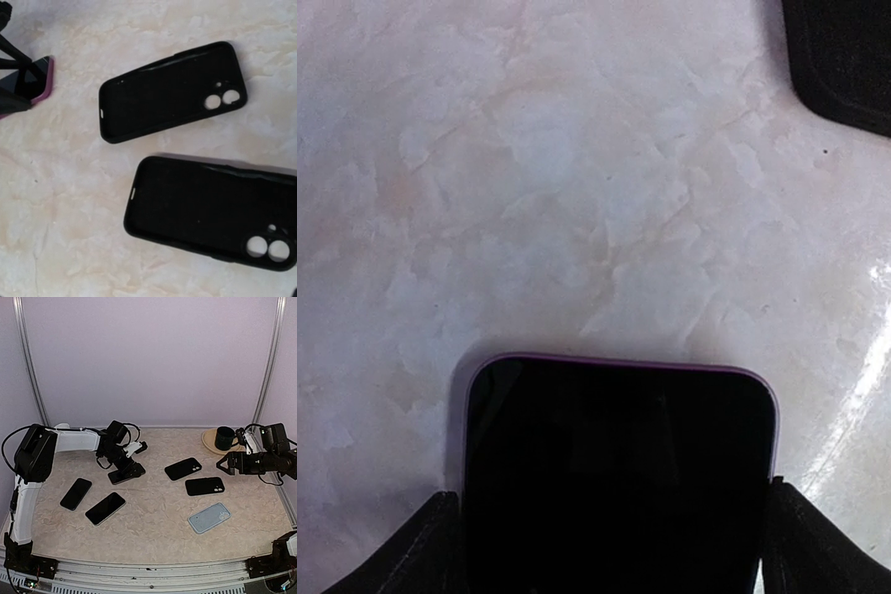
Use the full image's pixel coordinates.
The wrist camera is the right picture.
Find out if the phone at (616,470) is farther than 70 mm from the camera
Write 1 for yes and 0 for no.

1

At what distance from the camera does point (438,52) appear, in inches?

4 in

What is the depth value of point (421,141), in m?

0.11 m

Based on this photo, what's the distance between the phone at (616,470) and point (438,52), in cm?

12 cm

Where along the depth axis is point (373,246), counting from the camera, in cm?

10 cm

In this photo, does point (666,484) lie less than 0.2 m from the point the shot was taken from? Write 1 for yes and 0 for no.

1

